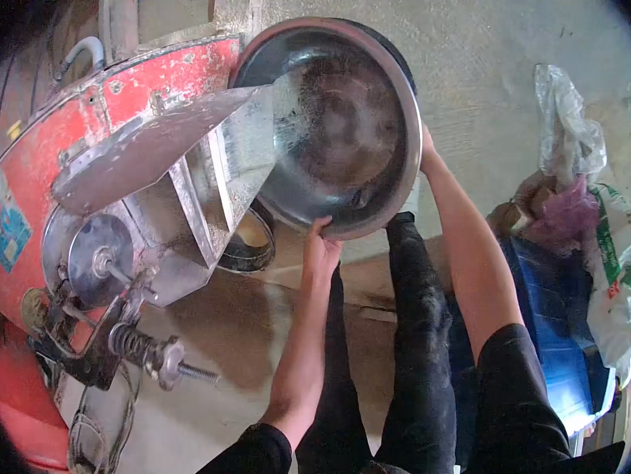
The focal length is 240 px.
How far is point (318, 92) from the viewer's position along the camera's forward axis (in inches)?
17.51

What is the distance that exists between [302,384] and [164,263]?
291 millimetres

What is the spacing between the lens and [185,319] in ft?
3.79

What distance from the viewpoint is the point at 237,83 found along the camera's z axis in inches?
16.15

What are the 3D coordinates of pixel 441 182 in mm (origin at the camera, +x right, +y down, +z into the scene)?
(213, -94, 363)

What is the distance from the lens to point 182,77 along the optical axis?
29.2 cm

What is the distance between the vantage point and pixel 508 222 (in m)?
0.66

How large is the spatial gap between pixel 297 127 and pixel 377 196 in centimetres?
24.5

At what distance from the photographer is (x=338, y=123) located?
0.47 meters

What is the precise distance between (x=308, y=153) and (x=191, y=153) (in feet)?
0.99

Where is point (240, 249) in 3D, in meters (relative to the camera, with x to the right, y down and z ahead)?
(-0.331, 0.055, 1.037)

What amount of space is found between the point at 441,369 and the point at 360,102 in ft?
1.63

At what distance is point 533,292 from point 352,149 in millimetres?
620

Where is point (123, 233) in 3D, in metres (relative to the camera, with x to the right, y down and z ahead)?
(-0.243, -0.007, 0.235)

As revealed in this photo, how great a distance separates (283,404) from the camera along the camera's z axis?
1.046ft

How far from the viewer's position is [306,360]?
14.66 inches

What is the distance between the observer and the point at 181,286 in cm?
29.8
